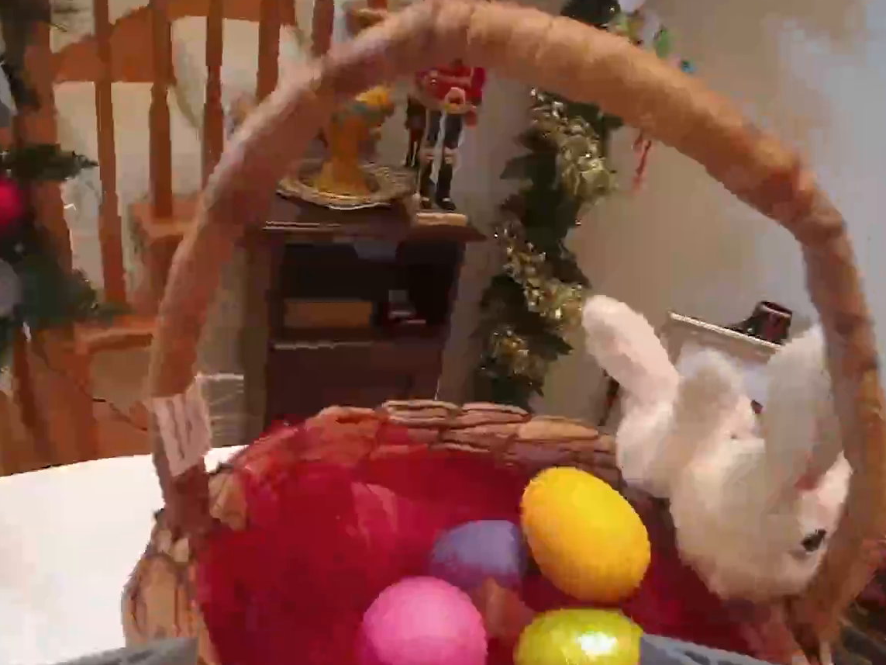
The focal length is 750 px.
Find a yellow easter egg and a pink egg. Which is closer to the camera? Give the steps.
Yellow easter egg: pixel (587, 538), depth: about 26.5 cm
Pink egg: pixel (422, 635), depth: about 21.6 cm
Depths: 21.6 < 26.5
Closer: pink egg
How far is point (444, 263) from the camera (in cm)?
119.7
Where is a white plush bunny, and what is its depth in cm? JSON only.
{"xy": [753, 485], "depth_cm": 24.7}
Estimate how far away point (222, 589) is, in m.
0.249
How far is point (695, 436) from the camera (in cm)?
26.8
